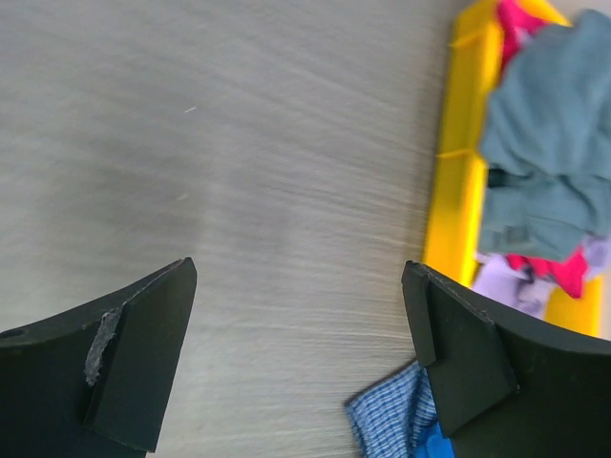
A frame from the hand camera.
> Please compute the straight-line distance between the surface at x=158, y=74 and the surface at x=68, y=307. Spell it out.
seventeen centimetres
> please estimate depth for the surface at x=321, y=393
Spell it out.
thirty-two centimetres
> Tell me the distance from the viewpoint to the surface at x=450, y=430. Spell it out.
eleven centimetres
